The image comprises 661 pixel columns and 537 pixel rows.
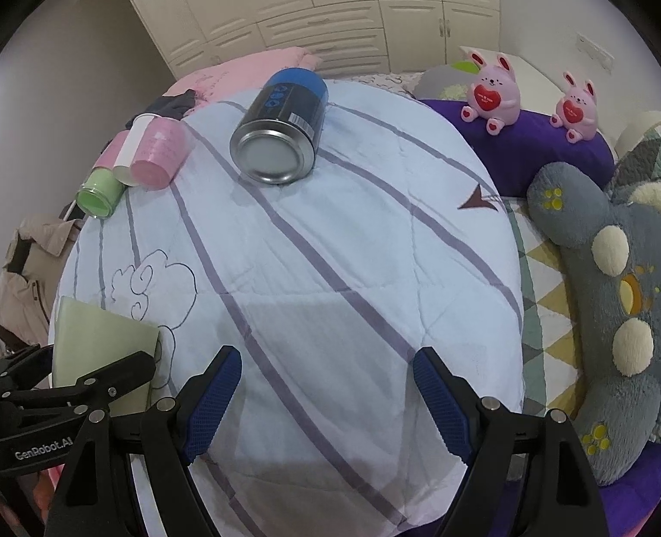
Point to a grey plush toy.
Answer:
(620, 314)

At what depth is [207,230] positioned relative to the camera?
0.197 meters

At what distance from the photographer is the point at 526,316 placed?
402mm

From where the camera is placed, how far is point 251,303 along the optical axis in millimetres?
155

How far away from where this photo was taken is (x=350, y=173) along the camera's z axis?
0.189 m

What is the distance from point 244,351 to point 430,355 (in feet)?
0.326

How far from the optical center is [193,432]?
0.061 meters

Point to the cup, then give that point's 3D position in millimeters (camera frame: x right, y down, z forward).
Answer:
(102, 344), at (-135, 43, 110)

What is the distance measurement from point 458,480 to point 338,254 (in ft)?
0.481

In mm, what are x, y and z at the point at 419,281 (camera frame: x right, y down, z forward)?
(48, 7, 139)

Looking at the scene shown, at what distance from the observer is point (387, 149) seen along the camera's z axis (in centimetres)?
19.5

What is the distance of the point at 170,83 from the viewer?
93.70 inches

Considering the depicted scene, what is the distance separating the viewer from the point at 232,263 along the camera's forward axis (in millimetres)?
174

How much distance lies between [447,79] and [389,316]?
1080 mm

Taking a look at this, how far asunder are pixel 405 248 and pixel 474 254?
43 mm

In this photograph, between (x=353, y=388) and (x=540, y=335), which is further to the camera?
(x=540, y=335)

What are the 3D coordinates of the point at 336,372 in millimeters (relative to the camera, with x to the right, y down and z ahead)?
(3, 51, 125)

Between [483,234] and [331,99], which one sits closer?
[483,234]

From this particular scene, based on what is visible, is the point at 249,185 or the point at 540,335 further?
the point at 540,335

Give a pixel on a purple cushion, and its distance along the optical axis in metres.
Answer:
[534,152], 0.388 metres
